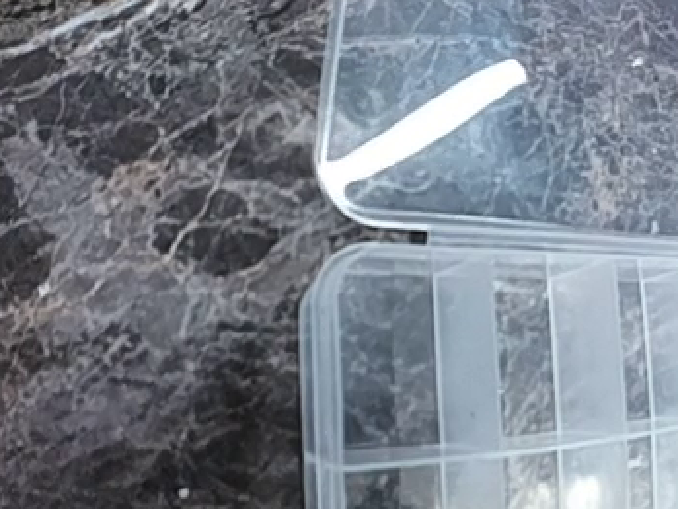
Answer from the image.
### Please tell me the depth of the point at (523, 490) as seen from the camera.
About 0.109 meters

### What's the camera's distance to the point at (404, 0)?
About 0.129 meters

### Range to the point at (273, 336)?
About 0.108 meters

